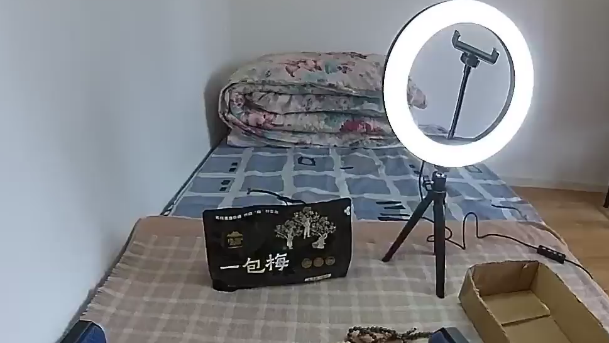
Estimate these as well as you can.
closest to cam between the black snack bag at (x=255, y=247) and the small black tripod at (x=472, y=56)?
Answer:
The small black tripod.
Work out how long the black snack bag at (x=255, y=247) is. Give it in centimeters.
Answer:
Around 23.7 cm.
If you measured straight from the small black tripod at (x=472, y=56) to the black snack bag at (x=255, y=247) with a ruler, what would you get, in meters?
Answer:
Around 0.443 m.
